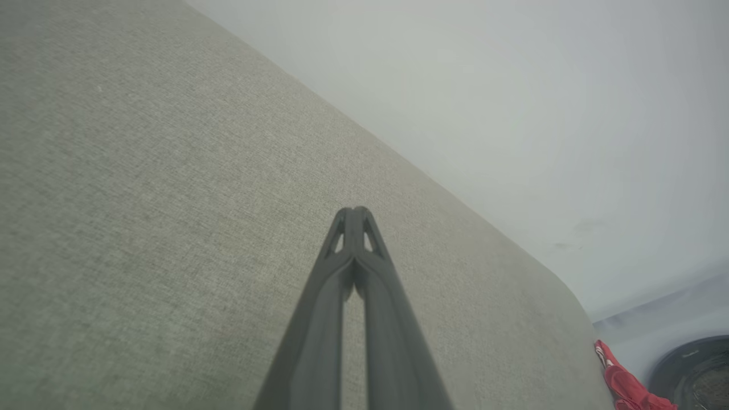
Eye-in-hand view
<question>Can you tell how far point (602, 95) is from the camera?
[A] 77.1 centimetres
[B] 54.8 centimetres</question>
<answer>[B] 54.8 centimetres</answer>
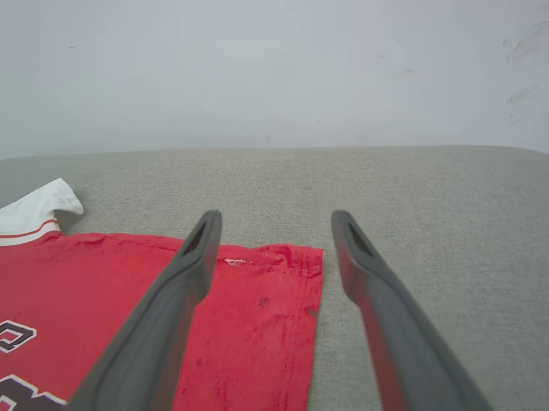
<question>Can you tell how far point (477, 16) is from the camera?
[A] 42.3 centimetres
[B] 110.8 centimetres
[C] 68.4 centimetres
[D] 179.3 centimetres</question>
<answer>[A] 42.3 centimetres</answer>
